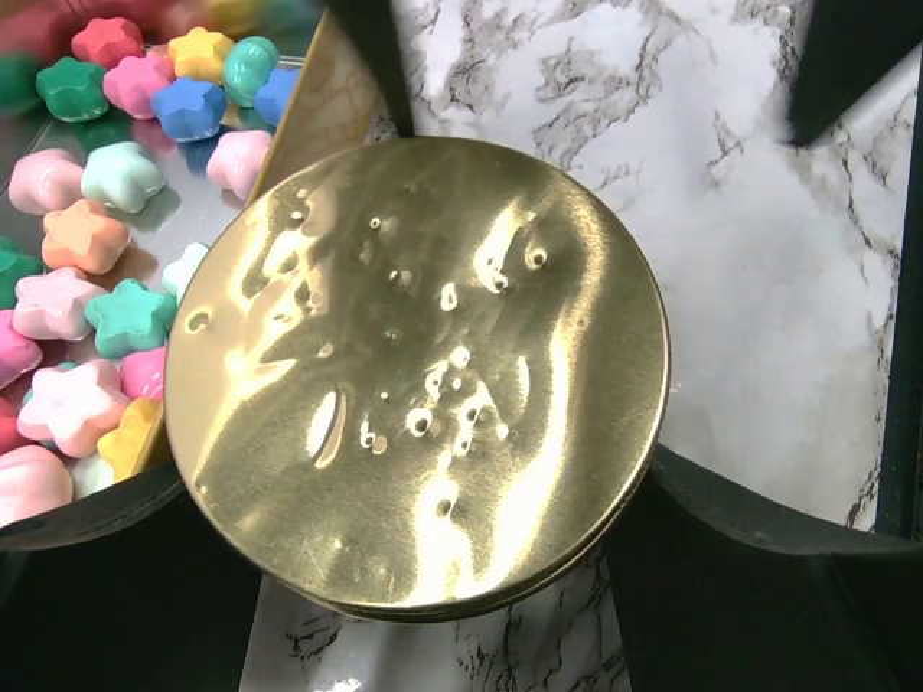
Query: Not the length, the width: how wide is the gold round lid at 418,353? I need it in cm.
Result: Roughly 7.9 cm
